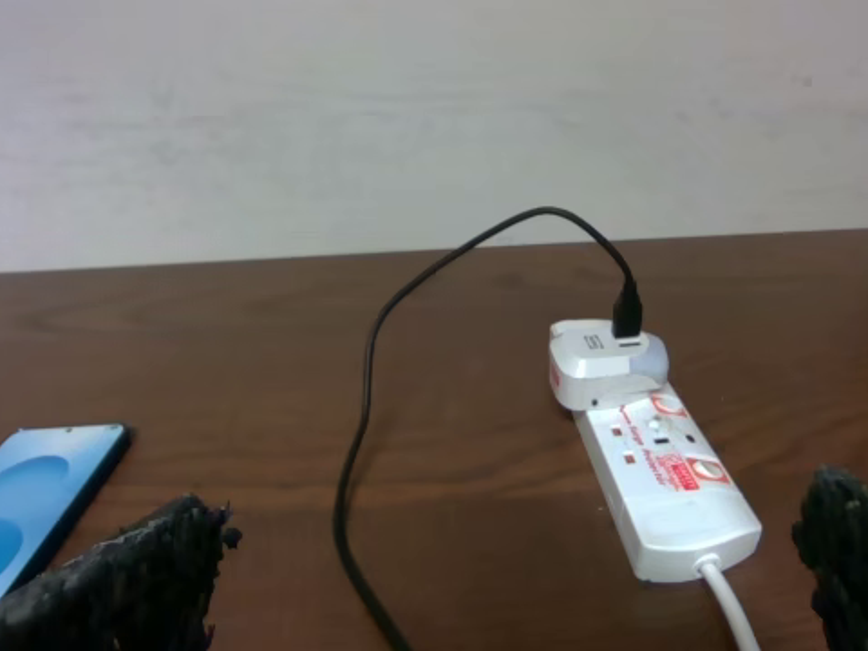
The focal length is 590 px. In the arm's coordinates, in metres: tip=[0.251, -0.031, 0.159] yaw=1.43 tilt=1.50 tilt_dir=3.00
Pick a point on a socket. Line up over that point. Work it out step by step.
Socket: pixel (657, 460)
Where the gripper would land: below the picture
Offset right in the picture ≈ 0.087 m
Offset up in the picture ≈ 0.169 m
Picture right, in the arm's axes = (cos(yaw), sin(yaw)) = (cos(1.43), sin(1.43)) = (0.140, 0.990)
Picture up, in the arm's axes = (-sin(yaw), cos(yaw)) = (-0.990, 0.140)
Move = offset right · picture right + offset up · picture up = 0.087 · (0.140, 0.990) + 0.169 · (-0.990, 0.140) = (-0.155, 0.110) m
Target = tip + move = (0.251, -0.031) + (-0.155, 0.110) = (0.096, 0.079) m
Length of the move = √((-0.155)² + 0.110²) = 0.190 m
Already lined up (within 0.02 m)? 0.190 ≥ 0.02, so no
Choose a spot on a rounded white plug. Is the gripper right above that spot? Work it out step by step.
Rounded white plug: pixel (601, 355)
Where the gripper would land: below the picture
Offset right in the picture ≈ 0.063 m
Offset up in the picture ≈ 0.218 m
Picture right, in the arm's axes = (cos(yaw), sin(yaw)) = (cos(1.43), sin(1.43)) = (0.140, 0.990)
Picture up, in the arm's axes = (-sin(yaw), cos(yaw)) = (-0.990, 0.140)
Move = offset right · picture right + offset up · picture up = 0.063 · (0.140, 0.990) + 0.218 · (-0.990, 0.140) = (-0.207, 0.093) m
Target = tip + move = (0.251, -0.031) + (-0.207, 0.093) = (0.044, 0.062) m
Length of the move = √((-0.207)² + 0.093²) = 0.227 m
Lined up (within 0.02 m)? 0.227 ≥ 0.02, so no
